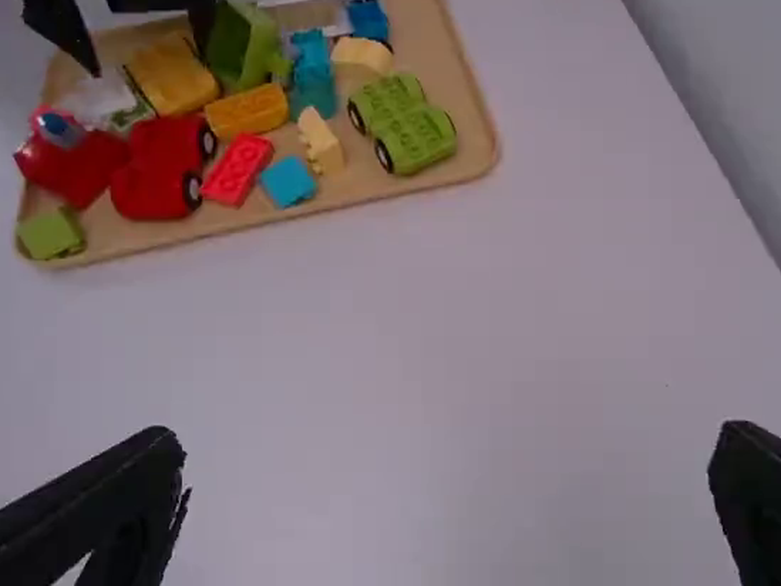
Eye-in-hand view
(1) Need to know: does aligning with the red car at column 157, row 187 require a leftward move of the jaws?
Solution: Yes.
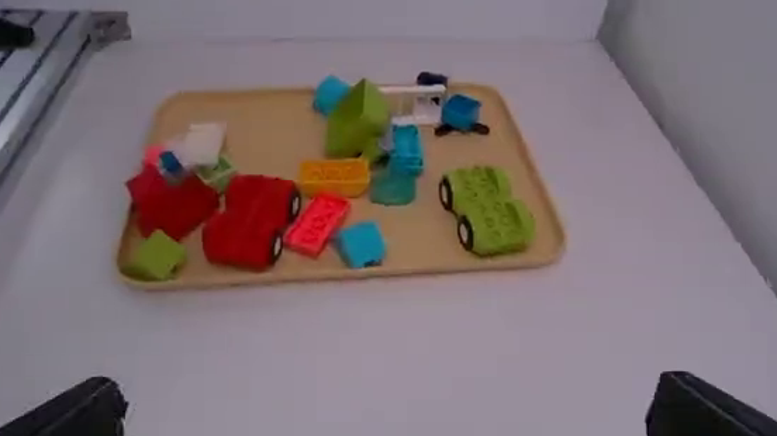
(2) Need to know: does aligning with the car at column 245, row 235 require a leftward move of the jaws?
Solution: Yes.
